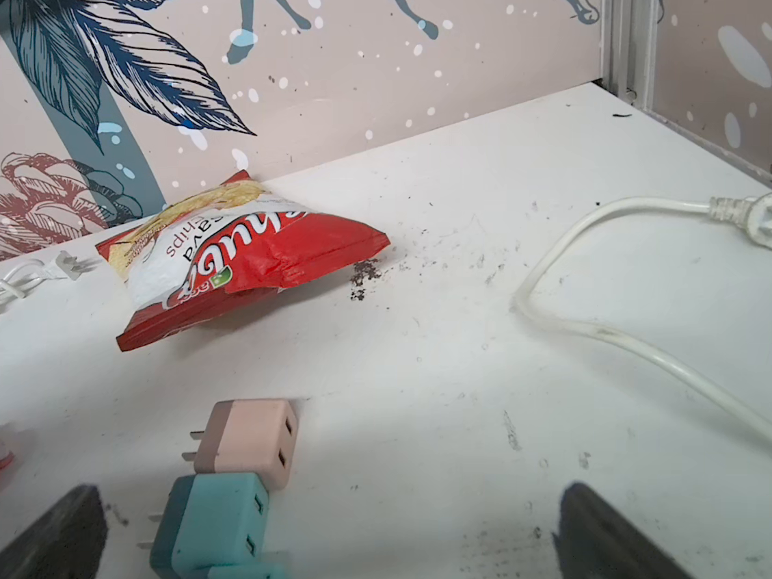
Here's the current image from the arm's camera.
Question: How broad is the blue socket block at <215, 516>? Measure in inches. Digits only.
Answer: 2.0

